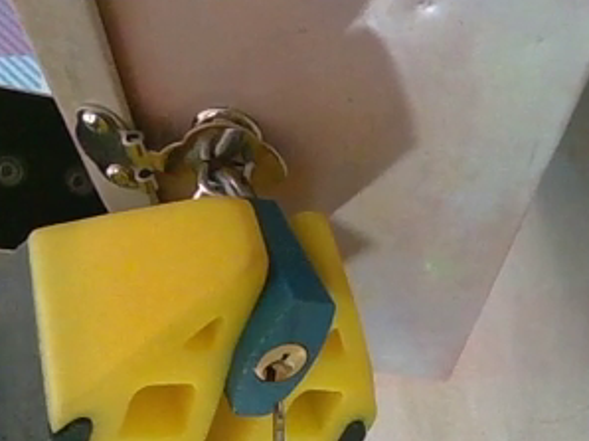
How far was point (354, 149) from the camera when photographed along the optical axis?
0.448 ft

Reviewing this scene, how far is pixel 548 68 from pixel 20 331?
9.0cm

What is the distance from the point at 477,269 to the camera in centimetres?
16.5

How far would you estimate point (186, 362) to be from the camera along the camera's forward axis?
10.8 centimetres

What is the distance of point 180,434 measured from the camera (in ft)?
0.375

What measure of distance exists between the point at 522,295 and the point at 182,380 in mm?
196

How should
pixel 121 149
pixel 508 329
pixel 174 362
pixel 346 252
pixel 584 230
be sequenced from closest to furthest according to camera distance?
pixel 174 362, pixel 121 149, pixel 346 252, pixel 584 230, pixel 508 329

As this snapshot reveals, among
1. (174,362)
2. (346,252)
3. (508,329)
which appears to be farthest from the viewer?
(508,329)

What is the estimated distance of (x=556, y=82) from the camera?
12.0cm

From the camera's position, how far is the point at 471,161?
13.9 cm

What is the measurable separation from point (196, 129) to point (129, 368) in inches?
1.68

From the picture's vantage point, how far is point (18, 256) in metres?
0.126

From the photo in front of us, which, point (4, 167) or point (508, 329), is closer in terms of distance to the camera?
point (4, 167)

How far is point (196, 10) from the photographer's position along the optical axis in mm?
110

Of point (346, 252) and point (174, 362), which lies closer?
point (174, 362)

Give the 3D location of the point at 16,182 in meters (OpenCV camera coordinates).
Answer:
(-0.066, -0.009, 0.183)

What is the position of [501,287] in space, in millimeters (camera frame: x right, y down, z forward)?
(79, 26, 299)

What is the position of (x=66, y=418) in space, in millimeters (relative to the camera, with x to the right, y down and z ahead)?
(-31, 27, 104)

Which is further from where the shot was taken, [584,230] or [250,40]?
[584,230]

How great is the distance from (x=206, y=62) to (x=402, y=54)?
0.095 ft

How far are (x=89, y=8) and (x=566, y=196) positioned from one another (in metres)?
0.182

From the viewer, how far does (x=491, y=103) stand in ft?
0.413
